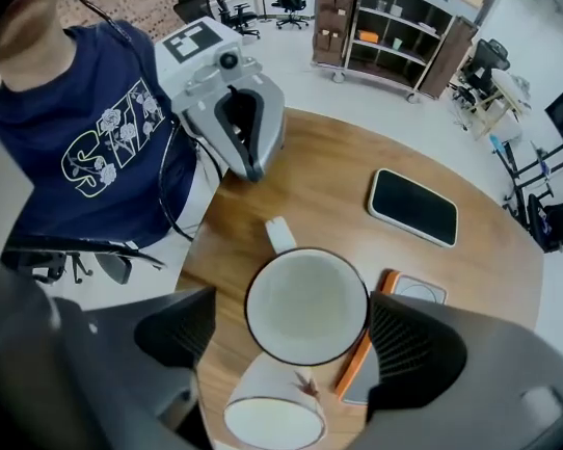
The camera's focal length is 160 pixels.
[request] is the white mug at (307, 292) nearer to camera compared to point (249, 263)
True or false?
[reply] True.
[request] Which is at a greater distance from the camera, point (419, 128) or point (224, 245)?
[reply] Point (419, 128).
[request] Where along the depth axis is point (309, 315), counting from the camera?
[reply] 0.076 m.
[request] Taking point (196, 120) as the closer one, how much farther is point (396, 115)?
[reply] 0.925 m.
